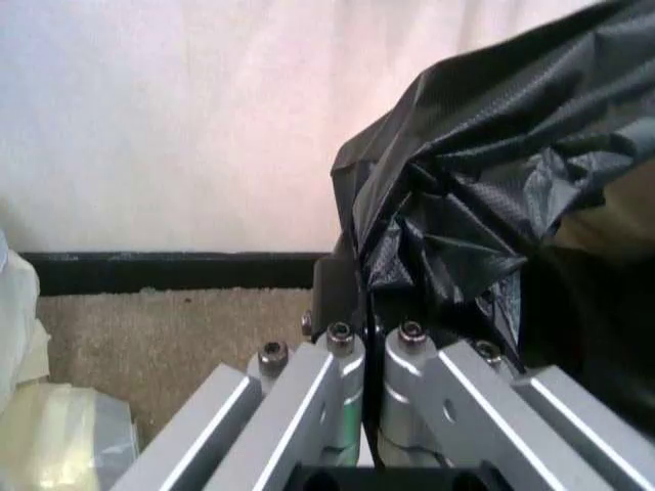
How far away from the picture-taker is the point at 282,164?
42.2 centimetres

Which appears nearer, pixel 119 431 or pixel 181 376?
pixel 119 431

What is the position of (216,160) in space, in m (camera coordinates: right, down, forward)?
(-0.131, -0.079, 0.400)

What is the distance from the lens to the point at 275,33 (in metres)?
0.35

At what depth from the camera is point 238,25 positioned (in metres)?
0.34

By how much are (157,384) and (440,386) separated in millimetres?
398

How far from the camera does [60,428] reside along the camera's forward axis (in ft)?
0.98

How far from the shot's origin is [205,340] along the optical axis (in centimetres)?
43.5

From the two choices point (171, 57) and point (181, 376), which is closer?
point (171, 57)

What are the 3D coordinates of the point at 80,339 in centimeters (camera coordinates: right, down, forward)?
(-30.1, 8.4, 40.4)

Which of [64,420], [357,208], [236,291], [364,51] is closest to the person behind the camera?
[357,208]

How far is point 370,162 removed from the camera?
13.2 cm

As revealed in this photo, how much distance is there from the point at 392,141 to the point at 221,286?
408 mm

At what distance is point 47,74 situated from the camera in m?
0.32

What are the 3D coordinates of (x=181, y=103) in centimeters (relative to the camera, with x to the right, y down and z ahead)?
(-15.7, -11.8, 36.1)

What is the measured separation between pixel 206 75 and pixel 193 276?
0.696 ft

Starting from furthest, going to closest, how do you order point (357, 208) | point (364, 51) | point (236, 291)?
1. point (236, 291)
2. point (364, 51)
3. point (357, 208)

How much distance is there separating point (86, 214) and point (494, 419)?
0.47 meters

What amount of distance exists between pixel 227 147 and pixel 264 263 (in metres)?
0.14

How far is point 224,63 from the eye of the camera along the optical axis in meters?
0.35

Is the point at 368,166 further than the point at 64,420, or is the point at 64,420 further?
the point at 64,420

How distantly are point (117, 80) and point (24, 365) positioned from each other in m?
0.23

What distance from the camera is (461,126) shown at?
3.66 inches
